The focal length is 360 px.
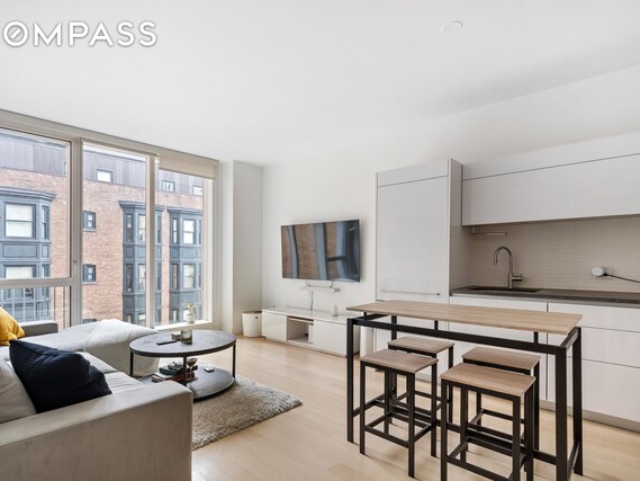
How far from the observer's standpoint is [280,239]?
219 inches

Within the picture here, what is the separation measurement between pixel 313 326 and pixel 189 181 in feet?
9.06

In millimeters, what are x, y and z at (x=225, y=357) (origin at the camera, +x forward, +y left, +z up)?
(4228, 1101, -1361)

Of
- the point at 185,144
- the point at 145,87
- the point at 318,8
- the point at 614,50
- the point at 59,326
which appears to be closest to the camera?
the point at 318,8

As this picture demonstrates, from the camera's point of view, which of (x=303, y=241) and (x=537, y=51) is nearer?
(x=537, y=51)

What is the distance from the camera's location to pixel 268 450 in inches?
89.5

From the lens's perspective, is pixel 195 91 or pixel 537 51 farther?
pixel 195 91

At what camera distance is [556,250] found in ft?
10.5

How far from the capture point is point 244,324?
17.5 feet

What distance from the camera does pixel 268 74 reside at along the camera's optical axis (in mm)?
2960

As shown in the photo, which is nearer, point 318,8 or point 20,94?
point 318,8

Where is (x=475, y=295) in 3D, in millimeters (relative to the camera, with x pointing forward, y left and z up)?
(3107, -1310, -466)

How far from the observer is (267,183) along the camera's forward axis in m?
5.83

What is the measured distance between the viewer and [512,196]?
10.4 ft

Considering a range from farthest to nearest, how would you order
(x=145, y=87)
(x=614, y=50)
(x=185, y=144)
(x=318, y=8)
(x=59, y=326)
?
1. (x=185, y=144)
2. (x=59, y=326)
3. (x=145, y=87)
4. (x=614, y=50)
5. (x=318, y=8)

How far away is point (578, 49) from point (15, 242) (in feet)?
17.3

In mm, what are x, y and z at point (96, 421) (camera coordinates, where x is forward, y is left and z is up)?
(1393, 864, -699)

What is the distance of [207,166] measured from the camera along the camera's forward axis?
542 centimetres

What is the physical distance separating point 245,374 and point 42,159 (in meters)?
3.22

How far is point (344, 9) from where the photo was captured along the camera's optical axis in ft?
7.11

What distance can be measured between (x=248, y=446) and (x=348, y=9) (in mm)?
2749

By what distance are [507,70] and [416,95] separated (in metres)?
0.74

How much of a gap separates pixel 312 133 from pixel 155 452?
3.61 m
